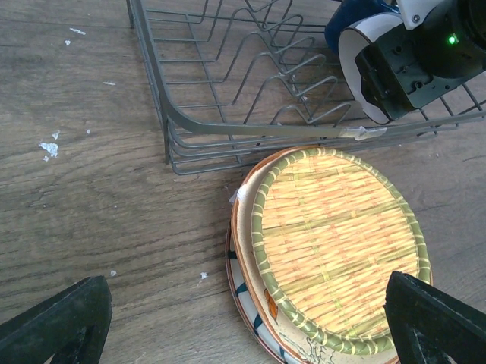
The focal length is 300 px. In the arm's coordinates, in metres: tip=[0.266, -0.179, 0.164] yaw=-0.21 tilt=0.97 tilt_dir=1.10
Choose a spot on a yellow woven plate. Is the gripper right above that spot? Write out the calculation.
Yellow woven plate: pixel (342, 242)
Spot straight below the gripper: (177, 320)
Offset right in the picture ≈ 0.137 m
Offset up in the picture ≈ 0.065 m
Picture right, in the arm's axes = (cos(yaw), sin(yaw)) = (cos(-0.21), sin(-0.21)) = (0.978, -0.208)
Picture up, in the arm's axes = (-sin(yaw), cos(yaw)) = (0.208, 0.978)
Move = offset right * picture right + offset up * picture up = 0.137 * (0.978, -0.208) + 0.065 * (0.208, 0.978) = (0.148, 0.035) m
New position = tip + move = (0.266, -0.179) + (0.148, 0.035) = (0.414, -0.144) m
Length of the move = sqrt(0.148^2 + 0.035^2) = 0.152 m
Lined up (within 0.02 m)? 0.152 >= 0.02, so no
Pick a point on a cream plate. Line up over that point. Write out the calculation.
Cream plate: pixel (246, 246)
Spot straight below the gripper: (177, 320)
Offset right in the picture ≈ 0.042 m
Offset up in the picture ≈ 0.051 m
Picture right, in the arm's axes = (cos(yaw), sin(yaw)) = (cos(-0.21), sin(-0.21)) = (0.978, -0.208)
Picture up, in the arm's axes = (-sin(yaw), cos(yaw)) = (0.208, 0.978)
Move = offset right * picture right + offset up * picture up = 0.042 * (0.978, -0.208) + 0.051 * (0.208, 0.978) = (0.052, 0.041) m
New position = tip + move = (0.266, -0.179) + (0.052, 0.041) = (0.318, -0.138) m
Length of the move = sqrt(0.052^2 + 0.041^2) = 0.066 m
Already lined up (within 0.02 m)? 0.066 >= 0.02, so no
